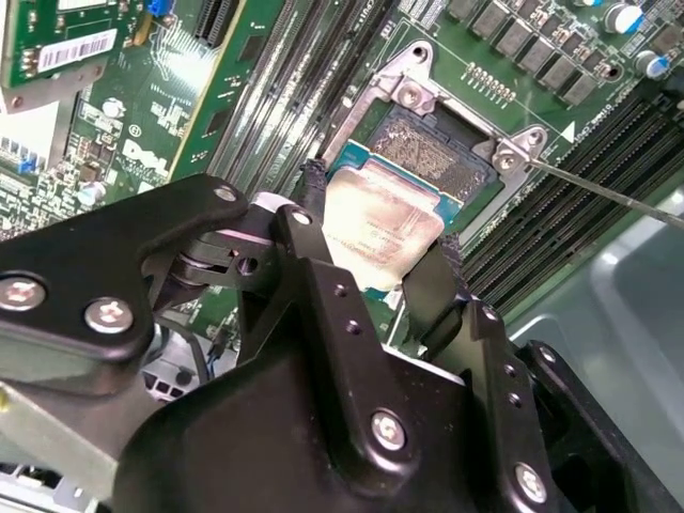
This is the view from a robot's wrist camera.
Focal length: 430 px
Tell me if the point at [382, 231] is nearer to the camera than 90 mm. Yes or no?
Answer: No.
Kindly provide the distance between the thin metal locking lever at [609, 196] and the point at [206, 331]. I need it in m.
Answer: 0.208 m.
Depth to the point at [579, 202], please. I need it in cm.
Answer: 17.8 cm.
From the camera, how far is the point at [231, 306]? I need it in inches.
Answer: 9.1 in.
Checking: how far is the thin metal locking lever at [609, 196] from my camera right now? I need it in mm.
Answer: 126 mm.
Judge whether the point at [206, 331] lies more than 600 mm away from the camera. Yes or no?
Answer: No.
